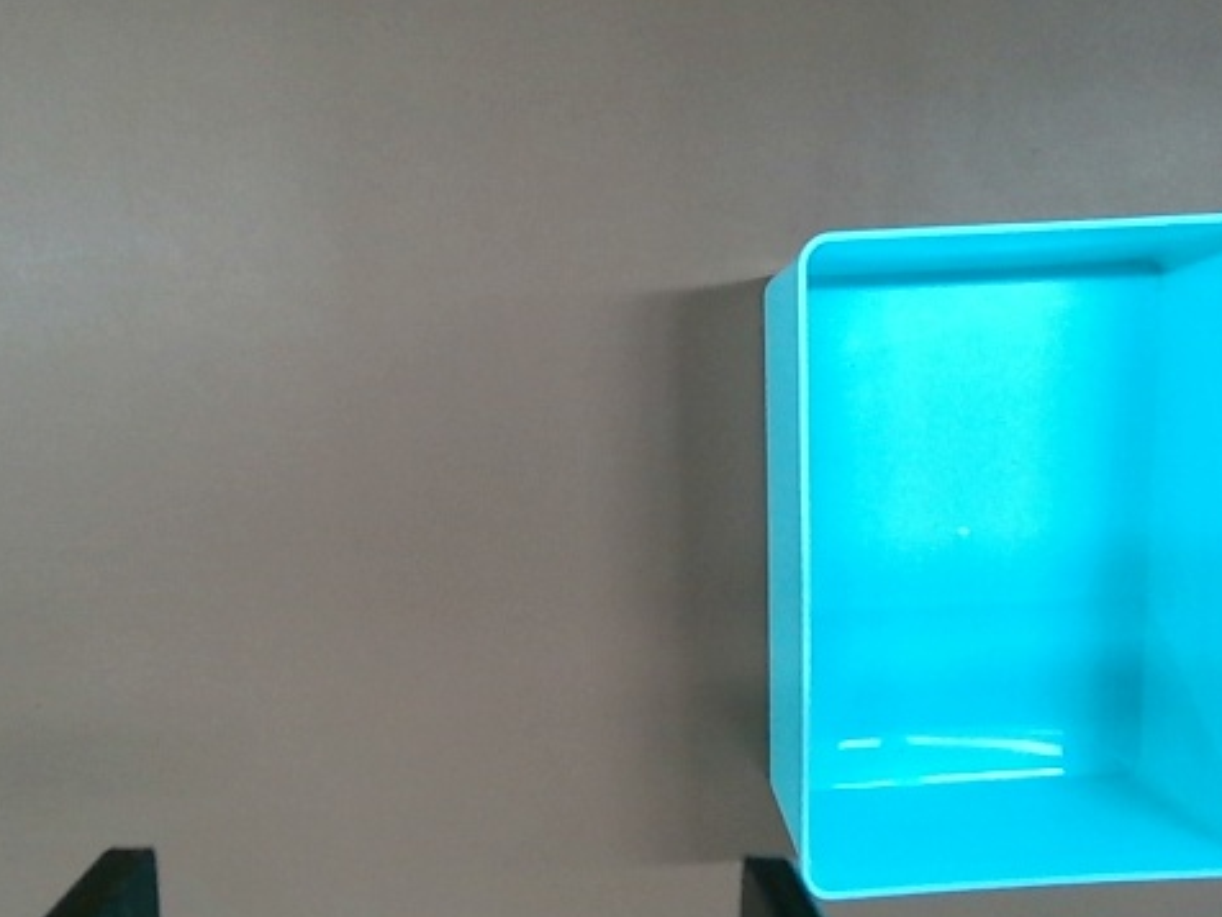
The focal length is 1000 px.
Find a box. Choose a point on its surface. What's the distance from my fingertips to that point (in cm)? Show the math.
Where the fingertips would meet: at (459, 877), depth ≈ 16.4 cm
Box: at (979, 486), depth ≈ 55.7 cm
Ahead = object depth − fingertip depth = 55.7 − 16.4 = 39.3 cm
Right of the fingertips ≈ 26.7 cm
Down from the fingertips ≈ -7.6 cm
Straight-line distance = √(ahead² + right² + down²) = √(39.3² + 26.7² + (-7.6)²) = 48.1 cm
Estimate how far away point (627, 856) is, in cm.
59.0
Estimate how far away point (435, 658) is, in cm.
57.1
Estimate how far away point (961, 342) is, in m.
0.545
